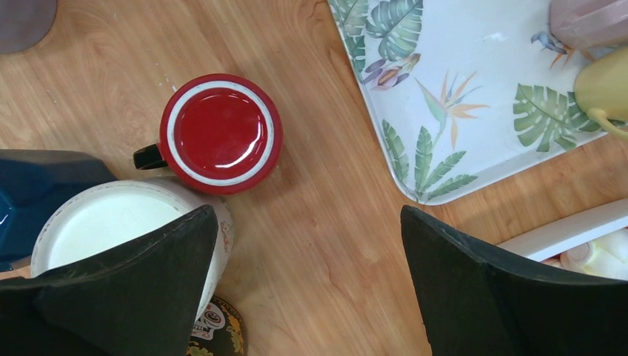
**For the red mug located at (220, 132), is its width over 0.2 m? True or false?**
false

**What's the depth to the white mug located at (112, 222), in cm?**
17.9 cm

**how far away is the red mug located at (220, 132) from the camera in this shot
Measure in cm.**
21.1 cm

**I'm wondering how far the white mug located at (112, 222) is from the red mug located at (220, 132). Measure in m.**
0.083 m

